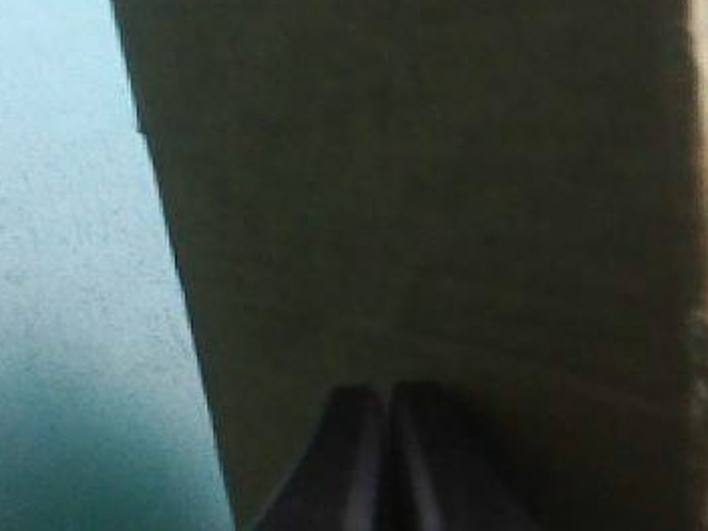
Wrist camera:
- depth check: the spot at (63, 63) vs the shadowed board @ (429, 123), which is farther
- The spot at (63, 63).
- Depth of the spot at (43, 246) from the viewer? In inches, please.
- 17.5 in.
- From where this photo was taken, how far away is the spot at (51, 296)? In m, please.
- 0.435 m.
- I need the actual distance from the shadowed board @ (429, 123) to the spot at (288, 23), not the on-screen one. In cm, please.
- 2.8 cm.
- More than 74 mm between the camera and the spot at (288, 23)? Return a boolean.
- True
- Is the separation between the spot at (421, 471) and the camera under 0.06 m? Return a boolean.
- False
